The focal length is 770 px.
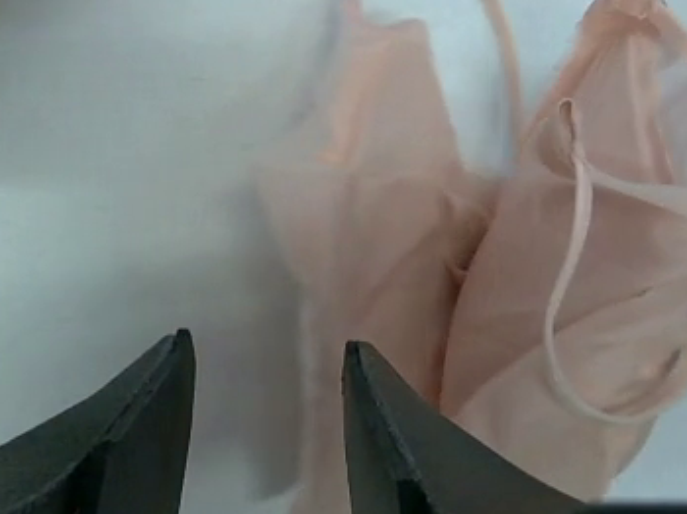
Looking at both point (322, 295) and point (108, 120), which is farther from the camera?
point (322, 295)

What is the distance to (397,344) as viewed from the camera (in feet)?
0.797

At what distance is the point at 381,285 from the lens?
0.803 ft

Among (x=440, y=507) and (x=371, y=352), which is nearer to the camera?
(x=440, y=507)

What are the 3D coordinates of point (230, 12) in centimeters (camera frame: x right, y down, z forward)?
(-3.6, -7.8, 24.3)

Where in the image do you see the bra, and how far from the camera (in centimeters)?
(576,299), 17.2 centimeters

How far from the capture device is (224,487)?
0.247 m

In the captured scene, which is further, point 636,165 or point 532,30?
point 532,30

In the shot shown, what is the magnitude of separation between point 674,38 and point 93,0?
15.7cm

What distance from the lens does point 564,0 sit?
0.317 m

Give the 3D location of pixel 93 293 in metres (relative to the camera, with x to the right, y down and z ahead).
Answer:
(-0.074, 0.011, 0.224)

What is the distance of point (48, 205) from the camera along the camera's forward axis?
8.52 inches

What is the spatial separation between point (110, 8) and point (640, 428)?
183 millimetres

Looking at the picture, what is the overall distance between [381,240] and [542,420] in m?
0.087

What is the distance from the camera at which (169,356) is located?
0.127 metres

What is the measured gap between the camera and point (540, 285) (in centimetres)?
17.7

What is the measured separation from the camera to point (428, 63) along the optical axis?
10.99 inches

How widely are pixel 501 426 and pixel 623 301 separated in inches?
1.57
